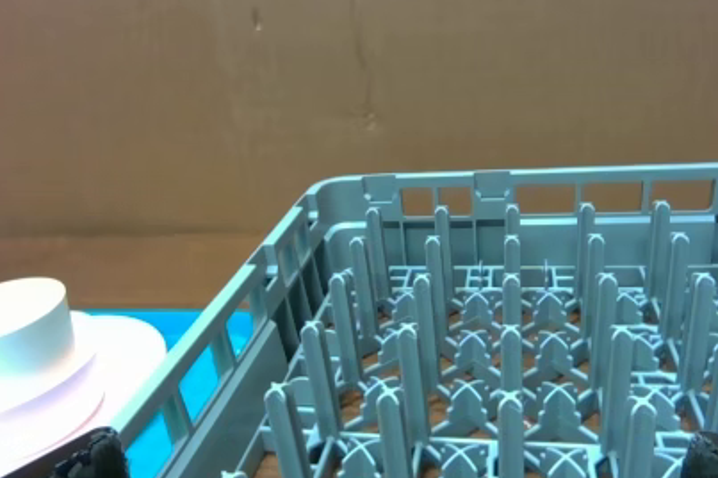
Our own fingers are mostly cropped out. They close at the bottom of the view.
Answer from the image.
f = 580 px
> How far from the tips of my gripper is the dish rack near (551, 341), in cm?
Distance is 32cm.
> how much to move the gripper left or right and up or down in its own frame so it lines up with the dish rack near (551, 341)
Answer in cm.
Shift 10cm to the right and 15cm down.
